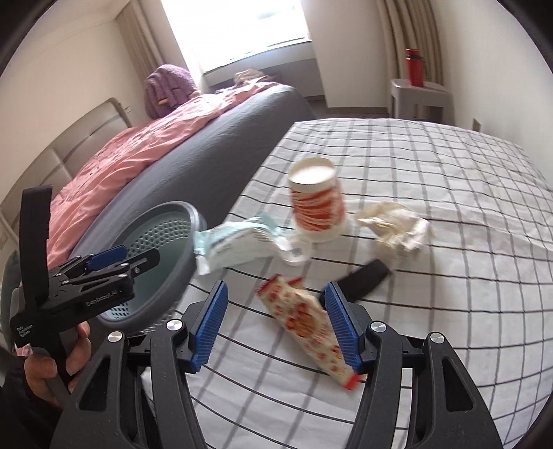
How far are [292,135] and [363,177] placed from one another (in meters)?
0.210

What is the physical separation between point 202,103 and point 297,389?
115.9 centimetres

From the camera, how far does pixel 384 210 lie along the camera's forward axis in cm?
21.4

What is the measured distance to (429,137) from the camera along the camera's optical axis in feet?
1.138

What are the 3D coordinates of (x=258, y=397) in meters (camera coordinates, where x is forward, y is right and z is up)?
(0.145, -0.016, -0.147)

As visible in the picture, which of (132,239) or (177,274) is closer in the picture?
(177,274)

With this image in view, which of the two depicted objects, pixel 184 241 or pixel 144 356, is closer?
pixel 144 356

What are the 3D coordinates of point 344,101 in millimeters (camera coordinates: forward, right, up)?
(1600, 620, 1189)

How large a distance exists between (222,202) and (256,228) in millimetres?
419

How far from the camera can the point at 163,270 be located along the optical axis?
18.07 inches

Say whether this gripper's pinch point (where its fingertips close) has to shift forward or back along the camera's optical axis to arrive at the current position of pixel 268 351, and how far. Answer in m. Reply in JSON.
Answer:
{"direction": "forward", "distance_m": 0.047}

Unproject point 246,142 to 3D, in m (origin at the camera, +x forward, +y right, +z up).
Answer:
(0.695, -0.105, 0.311)

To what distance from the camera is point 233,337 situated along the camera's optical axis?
193mm

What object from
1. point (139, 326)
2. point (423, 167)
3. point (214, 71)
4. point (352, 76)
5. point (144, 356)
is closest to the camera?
point (144, 356)

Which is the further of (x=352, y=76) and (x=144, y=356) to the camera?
(x=352, y=76)

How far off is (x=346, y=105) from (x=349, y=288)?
1.979 metres

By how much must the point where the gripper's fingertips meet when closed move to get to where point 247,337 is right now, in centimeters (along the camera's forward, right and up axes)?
(6.1, -3.0, -6.8)

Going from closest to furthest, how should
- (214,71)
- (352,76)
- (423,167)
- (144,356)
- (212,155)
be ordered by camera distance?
(144,356) → (423,167) → (212,155) → (352,76) → (214,71)

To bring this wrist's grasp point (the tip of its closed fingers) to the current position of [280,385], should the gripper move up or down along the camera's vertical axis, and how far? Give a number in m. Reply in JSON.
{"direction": "down", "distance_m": 0.098}

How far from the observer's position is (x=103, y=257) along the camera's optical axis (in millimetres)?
187

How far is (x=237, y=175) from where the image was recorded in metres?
0.676

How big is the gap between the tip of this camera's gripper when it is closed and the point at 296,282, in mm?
77

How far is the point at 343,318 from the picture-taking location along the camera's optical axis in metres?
0.086

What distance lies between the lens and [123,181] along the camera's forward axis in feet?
1.651

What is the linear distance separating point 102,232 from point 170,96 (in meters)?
1.650

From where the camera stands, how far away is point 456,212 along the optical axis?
0.203 meters

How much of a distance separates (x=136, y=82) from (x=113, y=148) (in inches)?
50.83
